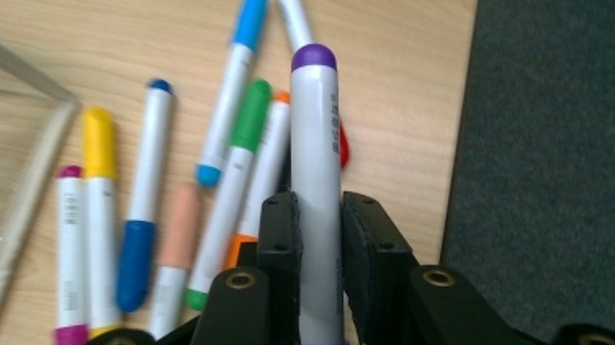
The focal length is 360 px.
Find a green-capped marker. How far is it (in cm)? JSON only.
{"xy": [246, 138], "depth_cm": 19.9}
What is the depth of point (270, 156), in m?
0.198
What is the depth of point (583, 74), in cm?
92.9
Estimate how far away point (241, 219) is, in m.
0.190
